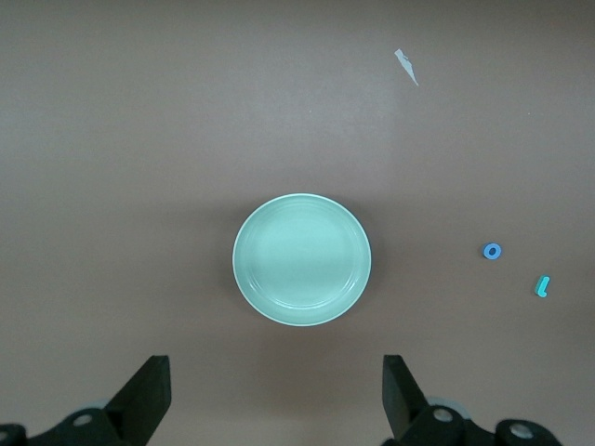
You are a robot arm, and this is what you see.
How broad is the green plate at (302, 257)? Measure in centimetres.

19.7 centimetres

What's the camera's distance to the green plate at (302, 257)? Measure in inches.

21.1 inches

